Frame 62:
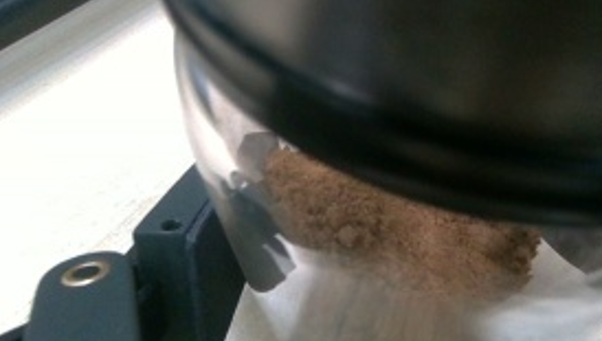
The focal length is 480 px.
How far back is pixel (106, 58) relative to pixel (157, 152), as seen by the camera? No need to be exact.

approximately 2 centimetres

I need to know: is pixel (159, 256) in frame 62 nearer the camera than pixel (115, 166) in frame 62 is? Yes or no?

yes

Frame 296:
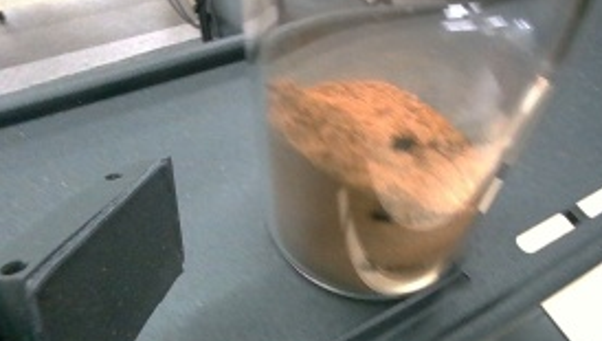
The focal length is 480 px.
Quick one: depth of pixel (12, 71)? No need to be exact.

approximately 174 centimetres

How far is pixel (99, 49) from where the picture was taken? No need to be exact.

approximately 181 centimetres

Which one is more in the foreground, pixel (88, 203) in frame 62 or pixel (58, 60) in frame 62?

pixel (88, 203) in frame 62

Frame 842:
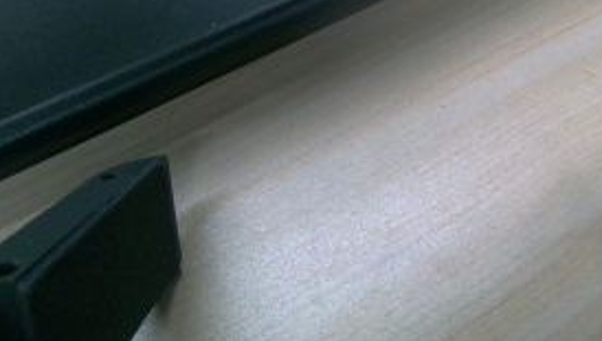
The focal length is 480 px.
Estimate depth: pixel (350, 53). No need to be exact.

approximately 14 centimetres

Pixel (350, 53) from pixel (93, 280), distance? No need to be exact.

approximately 9 centimetres

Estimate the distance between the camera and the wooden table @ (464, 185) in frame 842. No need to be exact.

approximately 12 centimetres

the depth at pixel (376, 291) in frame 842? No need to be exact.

approximately 11 centimetres

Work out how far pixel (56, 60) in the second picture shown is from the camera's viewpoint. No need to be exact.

approximately 177 centimetres

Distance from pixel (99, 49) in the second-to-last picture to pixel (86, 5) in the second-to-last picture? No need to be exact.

approximately 30 centimetres

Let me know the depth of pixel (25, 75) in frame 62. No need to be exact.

approximately 17 centimetres

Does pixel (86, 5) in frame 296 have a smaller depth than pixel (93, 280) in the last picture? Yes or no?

no

